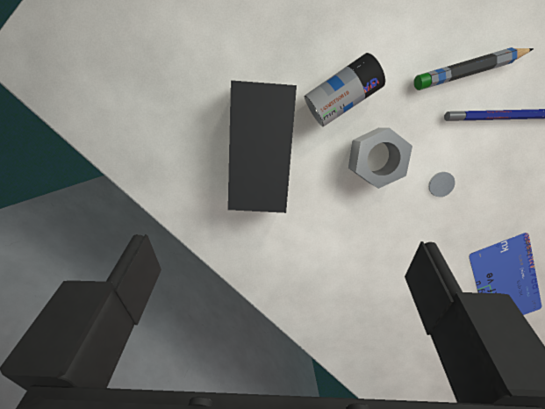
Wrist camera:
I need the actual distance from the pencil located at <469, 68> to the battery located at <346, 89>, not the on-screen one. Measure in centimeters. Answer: 9.4
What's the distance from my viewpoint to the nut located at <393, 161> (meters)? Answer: 0.216
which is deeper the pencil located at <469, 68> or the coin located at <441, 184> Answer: coin
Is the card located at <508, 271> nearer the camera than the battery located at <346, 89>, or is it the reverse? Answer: battery
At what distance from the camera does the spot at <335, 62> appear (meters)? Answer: 0.206
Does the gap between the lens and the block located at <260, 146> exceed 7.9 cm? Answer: yes
